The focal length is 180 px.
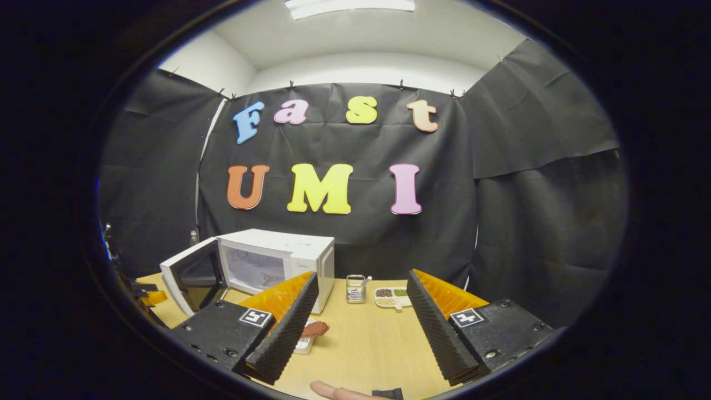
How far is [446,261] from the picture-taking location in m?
0.842

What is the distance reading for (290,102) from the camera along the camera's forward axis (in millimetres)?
955

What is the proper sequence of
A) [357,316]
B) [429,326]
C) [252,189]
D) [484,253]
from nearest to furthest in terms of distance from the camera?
[429,326] → [357,316] → [484,253] → [252,189]

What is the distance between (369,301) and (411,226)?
0.487m

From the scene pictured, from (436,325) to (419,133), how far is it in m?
1.073

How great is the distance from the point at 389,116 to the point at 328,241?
0.892 meters

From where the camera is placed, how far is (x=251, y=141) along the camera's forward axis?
909 mm

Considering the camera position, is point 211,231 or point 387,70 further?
point 387,70

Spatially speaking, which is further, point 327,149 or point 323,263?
point 327,149

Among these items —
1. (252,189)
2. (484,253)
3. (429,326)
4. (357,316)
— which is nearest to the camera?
(429,326)

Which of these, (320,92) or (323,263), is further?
(320,92)

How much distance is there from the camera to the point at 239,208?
0.887m

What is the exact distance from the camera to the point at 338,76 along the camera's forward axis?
1073mm

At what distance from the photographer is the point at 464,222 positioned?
83.2cm

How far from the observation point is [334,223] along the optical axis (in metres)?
0.937

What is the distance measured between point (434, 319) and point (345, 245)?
86.5 cm

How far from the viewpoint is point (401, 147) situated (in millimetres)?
939

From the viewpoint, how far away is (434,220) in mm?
883

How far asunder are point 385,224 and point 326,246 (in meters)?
0.393

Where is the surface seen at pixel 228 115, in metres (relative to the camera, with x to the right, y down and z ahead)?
(-0.891, -0.692, 0.847)

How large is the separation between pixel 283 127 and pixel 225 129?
0.425 metres

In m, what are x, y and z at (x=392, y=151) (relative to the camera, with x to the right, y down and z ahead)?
(0.196, -0.332, 0.942)

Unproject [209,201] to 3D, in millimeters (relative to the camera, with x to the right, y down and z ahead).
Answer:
(-911, -18, 819)
